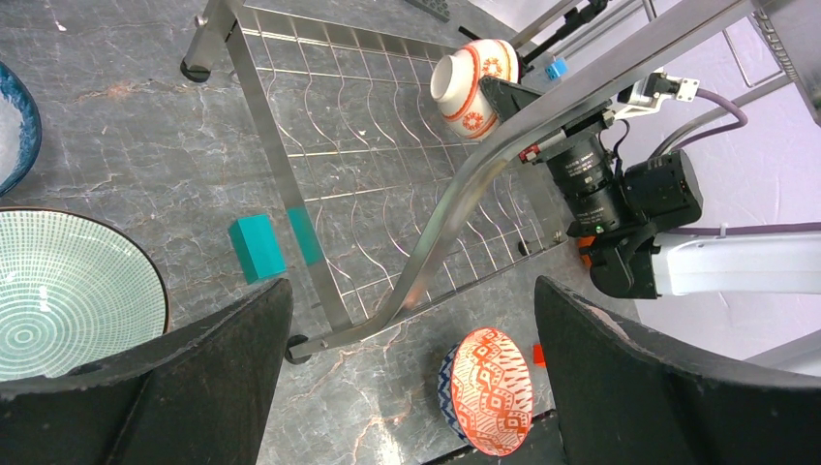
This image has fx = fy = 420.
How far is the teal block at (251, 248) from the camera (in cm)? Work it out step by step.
Actual span ≈ 3.2 cm
Opposite edges: (237, 254), (276, 240)
Span in the image = sqrt((276 - 237)^2 + (254 - 240)^2) = 41 px
Distance = focal length * actual span / span in the image = 420 * 3.2 / 41 = 32.8 cm
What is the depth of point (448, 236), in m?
0.209
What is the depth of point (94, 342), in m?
0.235
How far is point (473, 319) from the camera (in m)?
0.499
